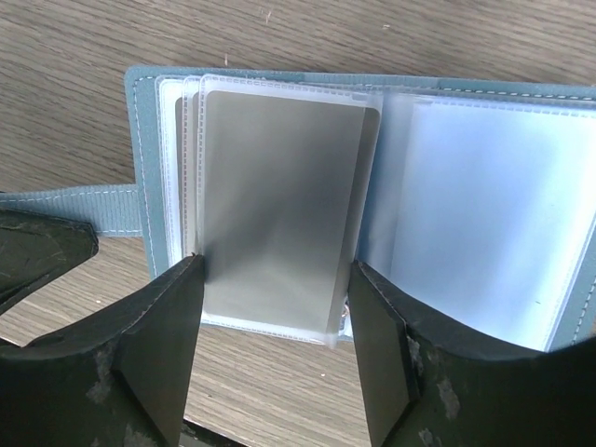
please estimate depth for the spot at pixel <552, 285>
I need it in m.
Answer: 0.147
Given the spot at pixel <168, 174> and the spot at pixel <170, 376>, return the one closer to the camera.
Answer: spot at pixel <170, 376>
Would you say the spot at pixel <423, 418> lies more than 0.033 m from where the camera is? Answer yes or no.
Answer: Yes
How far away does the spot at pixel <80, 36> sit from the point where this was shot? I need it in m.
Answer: 0.162
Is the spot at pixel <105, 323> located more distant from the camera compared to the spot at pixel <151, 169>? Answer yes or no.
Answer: No
